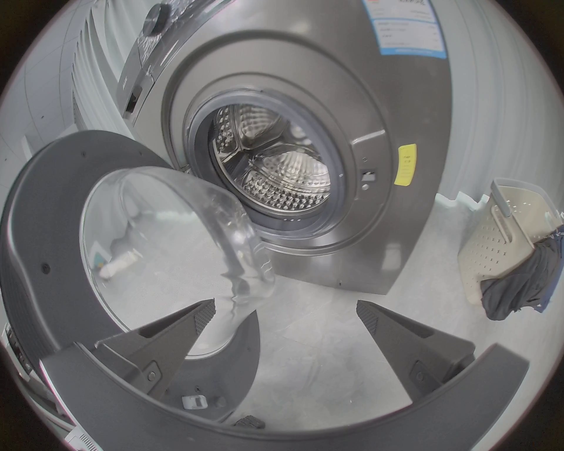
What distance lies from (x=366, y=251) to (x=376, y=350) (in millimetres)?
354

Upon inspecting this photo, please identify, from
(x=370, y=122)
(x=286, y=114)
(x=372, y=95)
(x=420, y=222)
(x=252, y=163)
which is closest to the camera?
(x=372, y=95)

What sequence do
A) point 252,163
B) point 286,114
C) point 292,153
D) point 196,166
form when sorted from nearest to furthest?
point 286,114
point 196,166
point 292,153
point 252,163

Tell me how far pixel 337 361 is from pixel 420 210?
483mm

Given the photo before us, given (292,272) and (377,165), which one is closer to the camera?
(377,165)

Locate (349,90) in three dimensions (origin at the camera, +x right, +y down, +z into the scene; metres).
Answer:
(0.068, -0.137, 0.116)

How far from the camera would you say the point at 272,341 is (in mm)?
470

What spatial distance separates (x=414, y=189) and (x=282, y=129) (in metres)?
0.44

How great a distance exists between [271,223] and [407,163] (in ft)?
1.05

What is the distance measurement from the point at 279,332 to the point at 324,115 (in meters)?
0.62

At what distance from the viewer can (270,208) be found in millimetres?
439

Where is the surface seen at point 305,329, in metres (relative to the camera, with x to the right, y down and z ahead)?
(0.082, 0.363, 0.467)

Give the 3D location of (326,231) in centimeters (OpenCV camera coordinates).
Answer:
(8.8, 1.3, 29.8)

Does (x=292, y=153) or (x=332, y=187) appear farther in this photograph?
(x=292, y=153)

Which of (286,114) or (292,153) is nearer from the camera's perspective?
(286,114)

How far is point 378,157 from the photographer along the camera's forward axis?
0.515 feet

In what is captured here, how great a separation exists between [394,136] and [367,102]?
0.154 ft

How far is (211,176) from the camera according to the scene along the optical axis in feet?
1.16

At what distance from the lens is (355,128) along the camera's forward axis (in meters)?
0.15

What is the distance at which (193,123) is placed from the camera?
0.21 m

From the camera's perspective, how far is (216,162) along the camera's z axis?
35.9 centimetres

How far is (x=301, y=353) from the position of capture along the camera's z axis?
0.41m

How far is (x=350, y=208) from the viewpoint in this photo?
0.24 m
